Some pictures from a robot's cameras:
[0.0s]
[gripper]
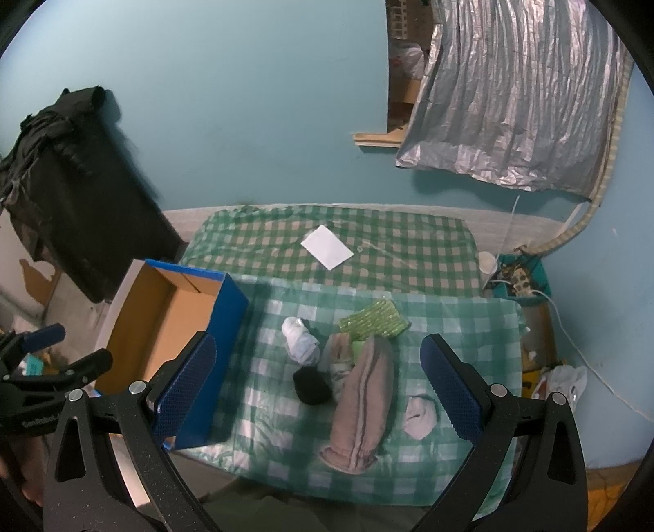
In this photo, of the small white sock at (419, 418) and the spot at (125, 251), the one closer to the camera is the small white sock at (419, 418).
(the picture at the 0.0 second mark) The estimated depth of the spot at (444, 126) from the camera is 600 mm.
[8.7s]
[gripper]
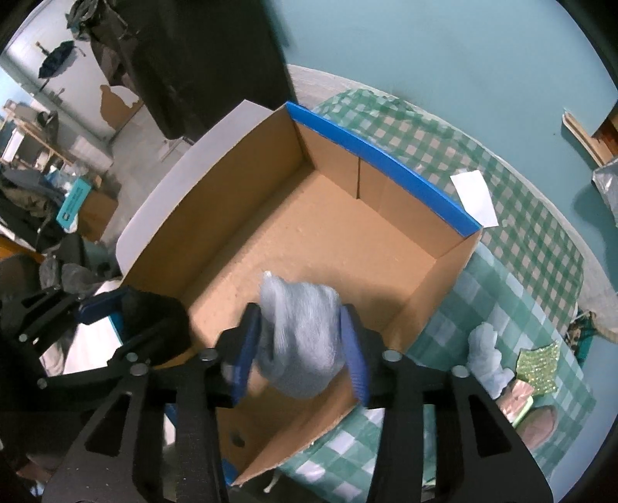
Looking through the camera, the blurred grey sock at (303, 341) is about 120 mm away.
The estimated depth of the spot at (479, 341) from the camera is 193 mm.
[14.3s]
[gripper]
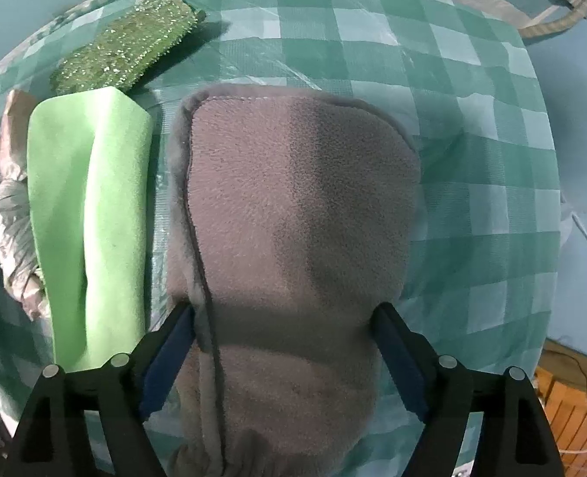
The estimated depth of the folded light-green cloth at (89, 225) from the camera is 99 mm.
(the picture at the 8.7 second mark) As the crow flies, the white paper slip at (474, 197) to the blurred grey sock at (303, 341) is 708 mm.
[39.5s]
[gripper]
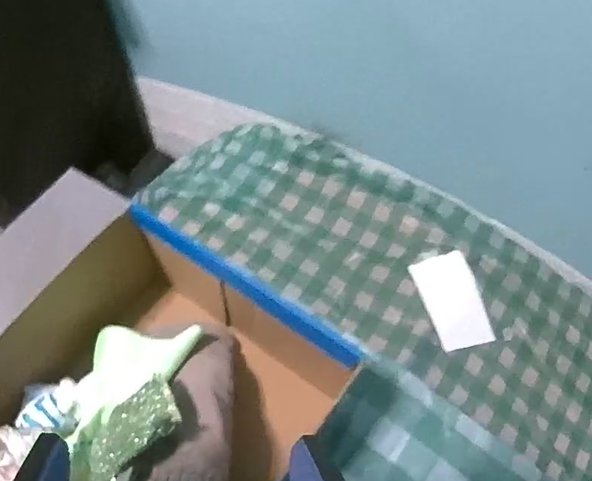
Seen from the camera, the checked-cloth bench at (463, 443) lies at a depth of 370 mm.
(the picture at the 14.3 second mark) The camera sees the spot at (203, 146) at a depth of 107 mm.
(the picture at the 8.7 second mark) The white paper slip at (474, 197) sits 557 mm from the camera.
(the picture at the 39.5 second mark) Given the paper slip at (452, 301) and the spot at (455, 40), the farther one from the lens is the paper slip at (452, 301).
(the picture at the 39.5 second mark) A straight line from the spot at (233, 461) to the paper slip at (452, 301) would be 583 mm long.
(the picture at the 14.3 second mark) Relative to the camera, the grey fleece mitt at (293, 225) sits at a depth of 105 mm.
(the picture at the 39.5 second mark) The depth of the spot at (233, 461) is 350 mm.
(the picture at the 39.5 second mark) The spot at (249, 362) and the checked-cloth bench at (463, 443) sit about 212 mm from each other.
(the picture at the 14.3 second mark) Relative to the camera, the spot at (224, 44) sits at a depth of 117 mm.
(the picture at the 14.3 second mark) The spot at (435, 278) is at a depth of 126 mm.
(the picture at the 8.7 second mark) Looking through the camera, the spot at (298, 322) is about 123 mm away.
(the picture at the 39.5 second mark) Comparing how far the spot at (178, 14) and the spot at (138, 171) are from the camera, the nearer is the spot at (178, 14).
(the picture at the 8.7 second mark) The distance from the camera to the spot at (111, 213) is 1385 mm.
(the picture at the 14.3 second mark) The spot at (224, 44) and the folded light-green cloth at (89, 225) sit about 119 mm from each other.
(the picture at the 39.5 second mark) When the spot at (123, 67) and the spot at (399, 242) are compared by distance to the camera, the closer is the spot at (399, 242).
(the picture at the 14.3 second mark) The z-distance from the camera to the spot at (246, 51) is 118 mm.
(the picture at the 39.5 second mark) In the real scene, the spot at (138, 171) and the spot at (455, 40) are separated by 913 mm, point to point.
